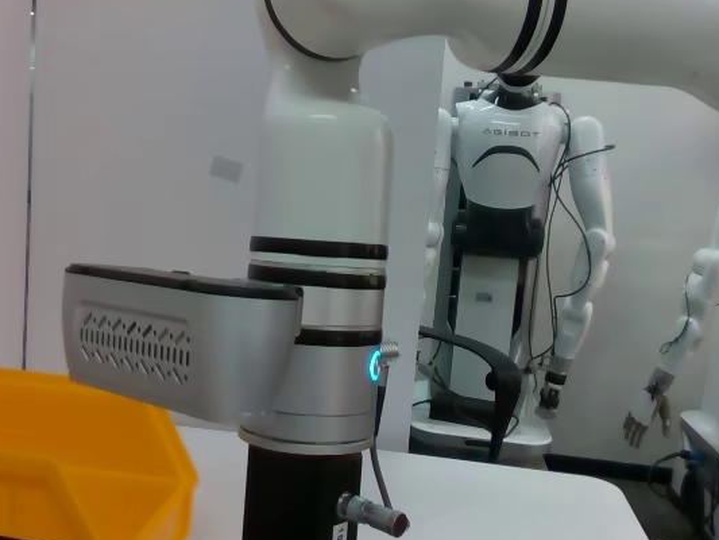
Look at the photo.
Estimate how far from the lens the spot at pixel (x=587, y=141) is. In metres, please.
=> about 2.29 meters
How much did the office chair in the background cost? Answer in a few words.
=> Can't tell from the photo
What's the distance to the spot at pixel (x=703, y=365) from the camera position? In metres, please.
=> about 2.82 meters
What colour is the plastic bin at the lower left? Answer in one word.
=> Orange
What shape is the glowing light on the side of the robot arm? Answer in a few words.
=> A ring
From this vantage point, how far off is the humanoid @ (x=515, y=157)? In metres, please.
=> about 2.31 meters
